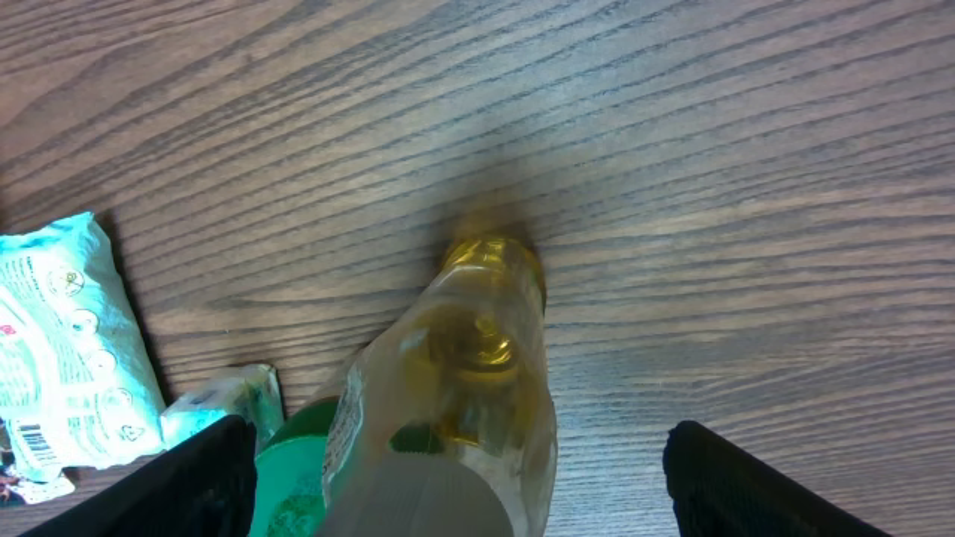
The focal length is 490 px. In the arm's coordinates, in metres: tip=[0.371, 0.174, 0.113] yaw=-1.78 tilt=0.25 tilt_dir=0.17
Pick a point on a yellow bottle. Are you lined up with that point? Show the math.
Yellow bottle: at (445, 397)
Going straight down, the gripper lands at: (500, 294)
Error right in the picture ≈ -0.003 m
Error up in the picture ≈ 0.015 m, ignoring height (the point only appears below the landing spot because of the viewpoint)
Picture right, in the arm's axes = (cos(yaw), sin(yaw)) = (cos(-1.78), sin(-1.78)) = (-0.208, -0.978)
Picture up, in the arm's axes = (-sin(yaw), cos(yaw)) = (0.978, -0.208)
Move = error right × picture right + error up × picture up = -0.003 × (-0.208, -0.978) + 0.015 × (0.978, -0.208) = (0.015, 0.000) m
Target = tip + move = (0.371, 0.174) + (0.015, 0.000) = (0.386, 0.174) m
Length of the move = √(0.015² + 0.000²) = 0.015 m
Lined up (within 0.02 m)? 0.015 < 0.02, so yes
